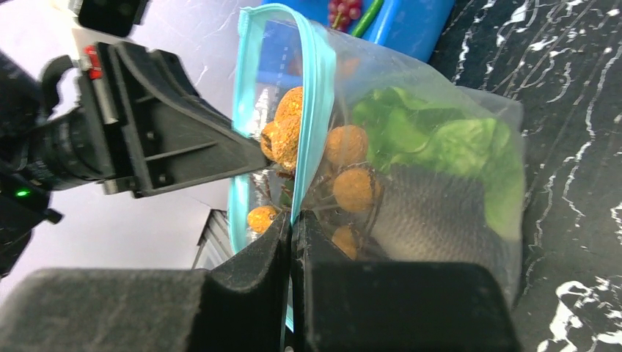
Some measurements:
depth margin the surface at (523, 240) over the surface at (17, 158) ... 5.1 cm
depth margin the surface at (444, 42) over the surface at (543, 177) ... 11.1 cm
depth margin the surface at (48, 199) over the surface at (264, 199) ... 5.1 cm
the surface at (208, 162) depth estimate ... 20.6 cm
